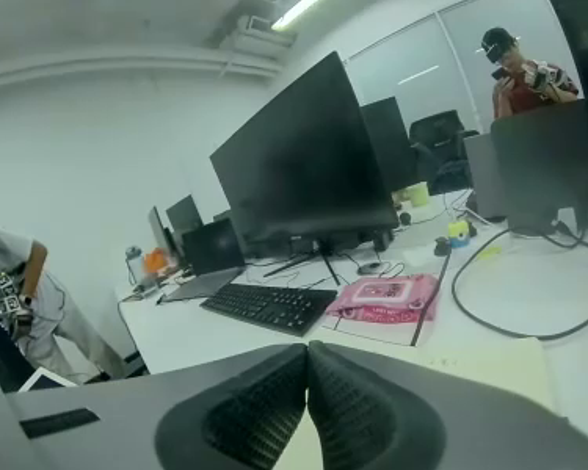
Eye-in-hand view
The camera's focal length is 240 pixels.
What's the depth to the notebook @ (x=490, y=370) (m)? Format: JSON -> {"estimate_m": 0.181}
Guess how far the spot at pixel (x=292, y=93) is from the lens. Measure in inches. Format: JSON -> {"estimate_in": 19.2}
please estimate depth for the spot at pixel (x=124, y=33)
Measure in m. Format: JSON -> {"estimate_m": 2.074}
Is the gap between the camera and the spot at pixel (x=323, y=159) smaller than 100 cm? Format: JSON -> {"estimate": true}
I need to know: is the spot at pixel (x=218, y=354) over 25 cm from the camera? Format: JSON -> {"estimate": true}
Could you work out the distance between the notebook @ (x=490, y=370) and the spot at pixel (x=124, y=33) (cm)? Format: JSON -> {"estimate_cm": 404.3}
